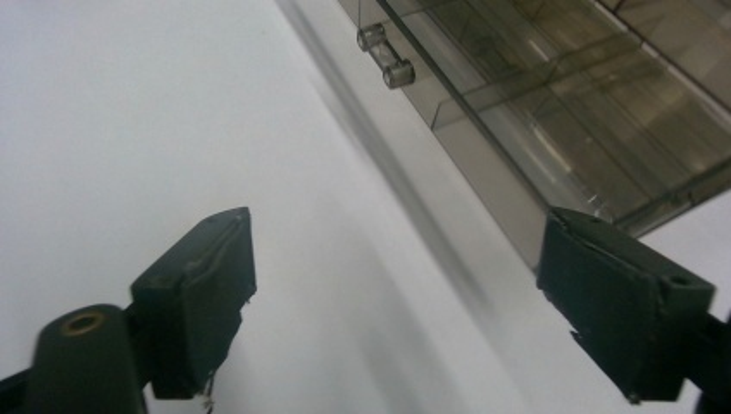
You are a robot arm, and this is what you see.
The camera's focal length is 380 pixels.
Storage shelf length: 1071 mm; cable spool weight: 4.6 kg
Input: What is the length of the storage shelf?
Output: The storage shelf is 1071 mm long.
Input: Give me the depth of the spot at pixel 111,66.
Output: ~20.0 cm
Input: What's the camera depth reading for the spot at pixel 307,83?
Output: ~21.3 cm
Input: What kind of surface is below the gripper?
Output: It is a plain, smooth white surface.
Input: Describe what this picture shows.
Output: Two dark gripper fingers are held open over a white surface, with a clear, divided plastic container with a small handle at the upper right.
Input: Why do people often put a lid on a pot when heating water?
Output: A lid keeps heat and steam in, so the water boils sooner.
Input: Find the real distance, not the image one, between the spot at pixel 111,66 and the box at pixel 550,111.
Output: ~23.8 cm
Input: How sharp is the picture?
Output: Somewhat soft and grainy.
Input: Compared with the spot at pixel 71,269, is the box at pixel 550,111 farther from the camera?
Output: yep
